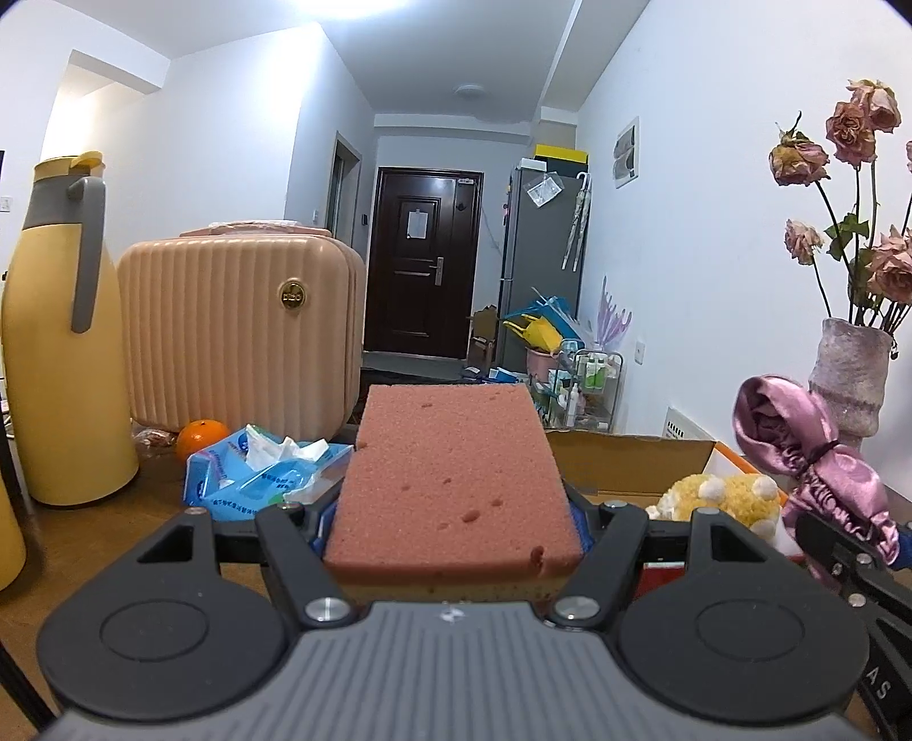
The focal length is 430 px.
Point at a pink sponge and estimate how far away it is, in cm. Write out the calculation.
Location: (451, 472)
Endpoints: (340, 492), (565, 493)
Span in pixels = √((565 − 340)² + (493 − 492)²) = 225 px
Physical span ≈ 6.5 cm
Depth = focal length × physical span ÷ span in pixels = 430 × 6.5 ÷ 225 = 12.4 cm
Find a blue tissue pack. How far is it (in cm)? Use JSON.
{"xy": [257, 478], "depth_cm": 29.6}
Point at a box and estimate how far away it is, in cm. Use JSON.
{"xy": [627, 461], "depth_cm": 41.3}
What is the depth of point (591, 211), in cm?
268.6
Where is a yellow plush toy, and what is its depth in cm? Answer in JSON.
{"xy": [725, 495], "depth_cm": 24.3}
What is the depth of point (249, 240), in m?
0.38
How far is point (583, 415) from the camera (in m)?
2.06
